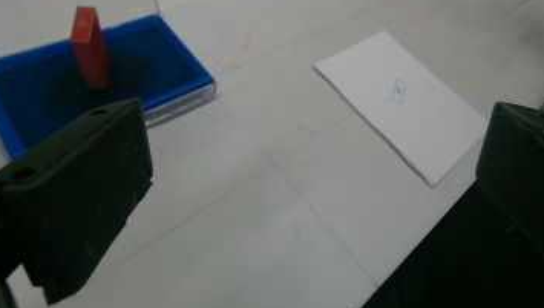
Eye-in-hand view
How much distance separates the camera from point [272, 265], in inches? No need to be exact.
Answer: That's 8 inches.
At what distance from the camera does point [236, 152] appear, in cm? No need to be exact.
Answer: Approximately 24 centimetres.
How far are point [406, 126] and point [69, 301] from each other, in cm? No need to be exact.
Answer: It's about 26 centimetres.
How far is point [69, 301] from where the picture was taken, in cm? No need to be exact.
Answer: Somewhere near 18 centimetres.
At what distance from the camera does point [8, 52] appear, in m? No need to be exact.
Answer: About 0.25 metres.
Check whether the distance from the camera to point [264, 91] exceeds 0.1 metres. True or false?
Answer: True
